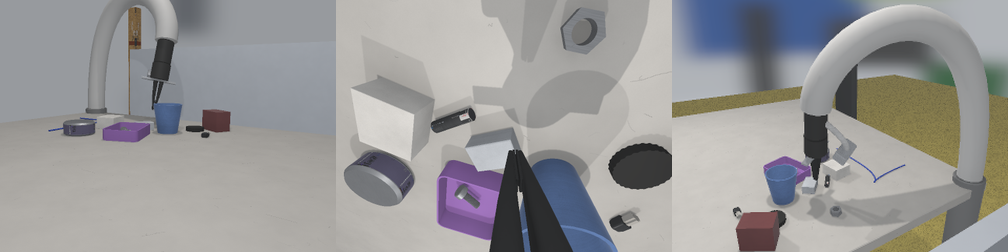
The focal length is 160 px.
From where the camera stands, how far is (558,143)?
0.176 meters

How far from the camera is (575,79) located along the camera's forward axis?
0.456 ft

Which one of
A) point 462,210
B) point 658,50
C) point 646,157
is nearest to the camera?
point 658,50

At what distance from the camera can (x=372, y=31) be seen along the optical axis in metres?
0.146

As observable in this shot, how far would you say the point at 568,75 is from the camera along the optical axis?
5.43 inches

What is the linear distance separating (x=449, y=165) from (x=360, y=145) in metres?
0.142

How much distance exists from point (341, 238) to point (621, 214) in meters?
0.717

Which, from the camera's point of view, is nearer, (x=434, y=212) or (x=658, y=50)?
(x=658, y=50)

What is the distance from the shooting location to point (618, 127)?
0.507ft

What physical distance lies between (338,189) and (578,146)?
0.442 meters

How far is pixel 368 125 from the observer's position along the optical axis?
16.0cm

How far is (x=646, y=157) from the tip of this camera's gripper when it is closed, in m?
0.133

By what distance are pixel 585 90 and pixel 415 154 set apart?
18.9 centimetres

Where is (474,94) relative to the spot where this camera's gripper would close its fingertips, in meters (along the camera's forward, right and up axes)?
(0.041, -0.038, 0.054)

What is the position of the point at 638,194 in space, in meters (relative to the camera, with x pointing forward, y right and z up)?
(0.194, 0.162, -0.082)

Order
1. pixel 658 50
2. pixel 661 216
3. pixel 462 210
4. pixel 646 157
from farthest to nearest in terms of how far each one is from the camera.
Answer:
pixel 462 210 → pixel 661 216 → pixel 646 157 → pixel 658 50

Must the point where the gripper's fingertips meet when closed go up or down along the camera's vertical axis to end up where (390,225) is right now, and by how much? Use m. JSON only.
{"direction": "down", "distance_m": 0.203}

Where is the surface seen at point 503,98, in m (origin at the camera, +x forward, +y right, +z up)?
(0.159, 0.000, 0.028)

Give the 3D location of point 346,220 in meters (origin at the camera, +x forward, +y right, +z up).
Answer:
(0.392, -0.383, -0.229)

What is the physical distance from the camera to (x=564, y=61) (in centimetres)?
13.3

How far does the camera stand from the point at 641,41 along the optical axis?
0.118 meters

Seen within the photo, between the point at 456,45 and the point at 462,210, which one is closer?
the point at 456,45

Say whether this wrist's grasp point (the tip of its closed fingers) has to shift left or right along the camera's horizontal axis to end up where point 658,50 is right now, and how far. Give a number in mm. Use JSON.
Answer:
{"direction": "right", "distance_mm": 106}

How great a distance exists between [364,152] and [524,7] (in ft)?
0.937

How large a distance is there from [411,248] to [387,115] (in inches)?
17.68

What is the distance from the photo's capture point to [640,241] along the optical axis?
0.795 feet
